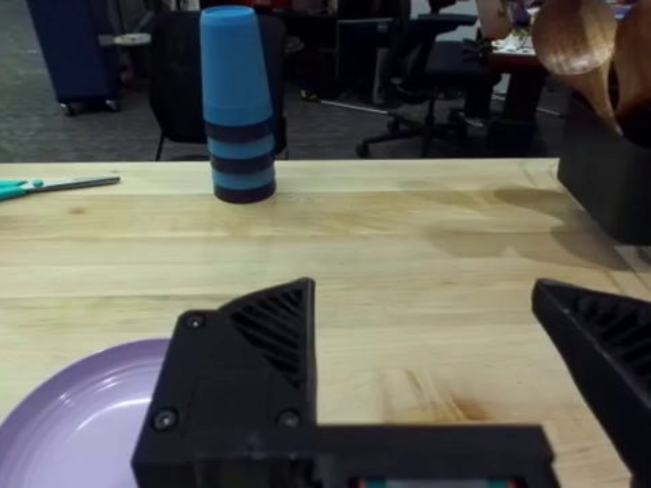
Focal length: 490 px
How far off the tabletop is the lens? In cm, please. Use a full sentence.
The lens's height over the tabletop is 30.0 cm.

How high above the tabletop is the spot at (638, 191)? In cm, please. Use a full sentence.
The spot at (638, 191) is 9.0 cm above the tabletop.

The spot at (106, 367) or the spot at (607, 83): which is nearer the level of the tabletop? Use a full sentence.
The one that's lower is the spot at (106, 367).

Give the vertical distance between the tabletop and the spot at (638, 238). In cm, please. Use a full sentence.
The spot at (638, 238) is 4.2 cm above the tabletop.

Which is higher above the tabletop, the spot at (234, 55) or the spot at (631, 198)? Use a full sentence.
Of the spot at (234, 55) and the spot at (631, 198), the spot at (234, 55) is higher.

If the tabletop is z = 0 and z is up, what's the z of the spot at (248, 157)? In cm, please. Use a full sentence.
Measured up from the tabletop, the spot at (248, 157) is at 5.6 cm.

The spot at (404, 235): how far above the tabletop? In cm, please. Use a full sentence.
The spot at (404, 235) is 0.0 cm above the tabletop.

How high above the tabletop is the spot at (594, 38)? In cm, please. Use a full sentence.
Relative to the tabletop, the height of the spot at (594, 38) is 19.3 cm.

